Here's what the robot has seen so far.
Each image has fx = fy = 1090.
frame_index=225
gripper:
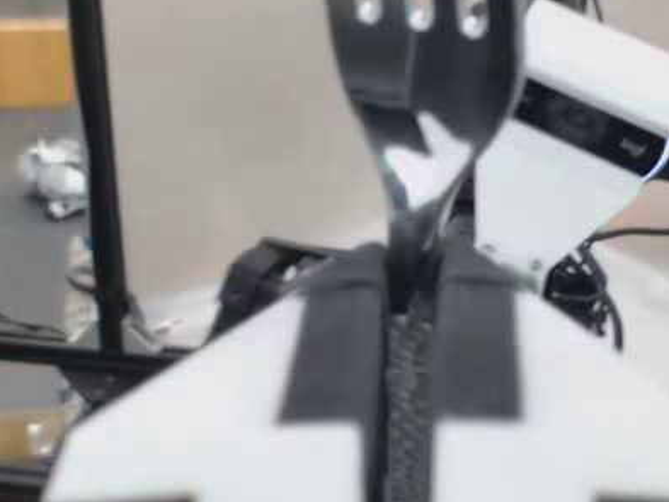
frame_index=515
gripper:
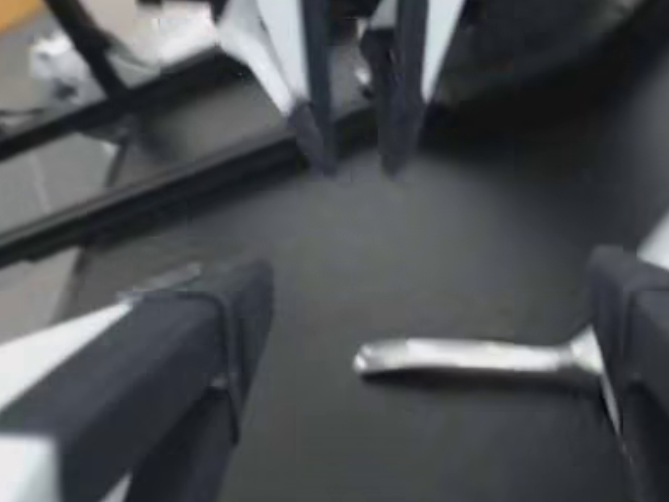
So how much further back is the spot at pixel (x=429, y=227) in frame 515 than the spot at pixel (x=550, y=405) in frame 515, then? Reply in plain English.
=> 0.4 feet.
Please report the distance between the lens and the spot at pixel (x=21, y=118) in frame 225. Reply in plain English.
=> It's 12.6 feet away.
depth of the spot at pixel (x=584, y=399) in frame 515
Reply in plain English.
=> The spot at pixel (x=584, y=399) in frame 515 sits about 1.4 feet away.
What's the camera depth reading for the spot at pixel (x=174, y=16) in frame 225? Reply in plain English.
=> Depth: 2.6 feet.
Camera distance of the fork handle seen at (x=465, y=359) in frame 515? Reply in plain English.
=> Roughly 1.6 feet.
